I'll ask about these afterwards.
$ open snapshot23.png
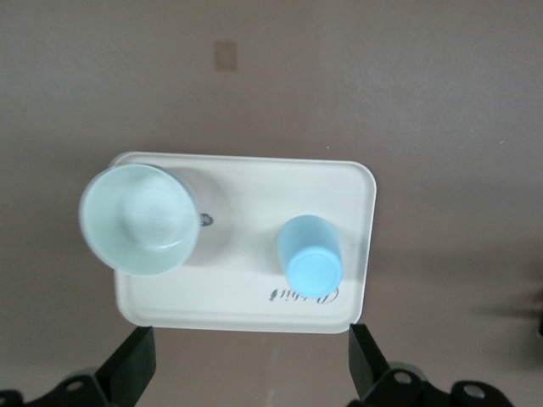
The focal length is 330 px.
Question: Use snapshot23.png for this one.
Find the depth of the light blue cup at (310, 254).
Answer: approx. 31.8 cm

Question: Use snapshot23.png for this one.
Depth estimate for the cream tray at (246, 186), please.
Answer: approx. 38.2 cm

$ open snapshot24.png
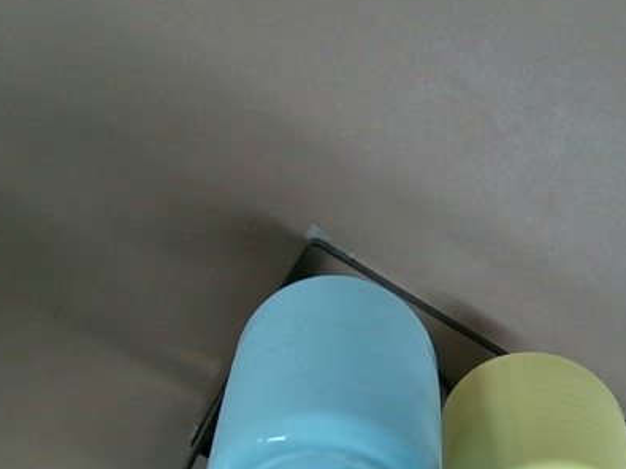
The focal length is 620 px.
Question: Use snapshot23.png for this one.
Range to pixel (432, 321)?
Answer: approx. 42.9 cm

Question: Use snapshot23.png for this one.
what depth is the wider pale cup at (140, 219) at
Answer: approx. 37.0 cm

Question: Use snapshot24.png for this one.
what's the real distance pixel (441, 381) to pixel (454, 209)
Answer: approx. 9.3 cm

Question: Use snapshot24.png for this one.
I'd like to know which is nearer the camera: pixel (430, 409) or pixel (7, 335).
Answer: pixel (430, 409)

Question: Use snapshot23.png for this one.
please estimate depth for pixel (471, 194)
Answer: approx. 38.8 cm

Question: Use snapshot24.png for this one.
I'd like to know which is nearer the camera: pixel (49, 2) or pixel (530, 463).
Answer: pixel (530, 463)

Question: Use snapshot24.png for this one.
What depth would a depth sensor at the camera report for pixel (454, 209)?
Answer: approx. 30.8 cm

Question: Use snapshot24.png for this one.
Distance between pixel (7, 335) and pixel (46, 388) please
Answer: approx. 3.5 cm

